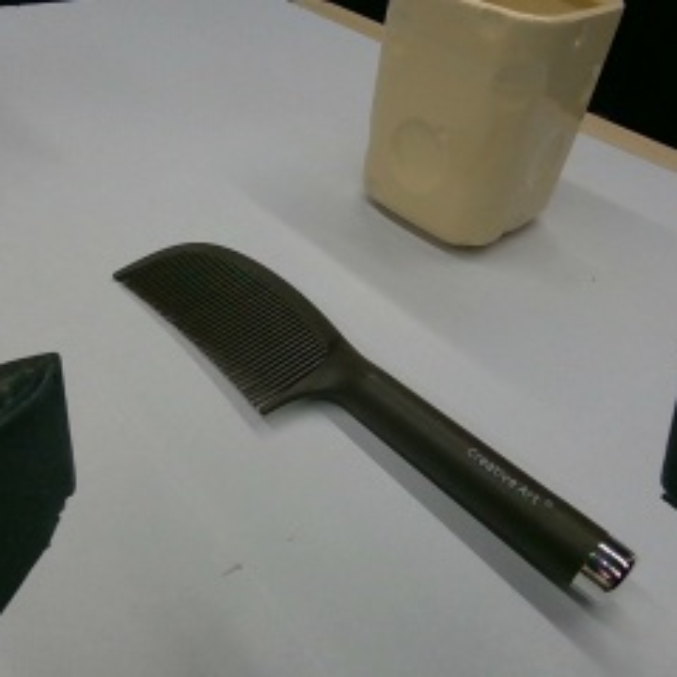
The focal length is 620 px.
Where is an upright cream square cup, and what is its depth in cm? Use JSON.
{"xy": [489, 114], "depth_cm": 25.1}
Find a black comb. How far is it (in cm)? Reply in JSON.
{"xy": [356, 393], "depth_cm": 21.3}
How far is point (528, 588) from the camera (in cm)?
17.8
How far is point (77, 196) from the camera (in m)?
0.314
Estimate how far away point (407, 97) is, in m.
0.276
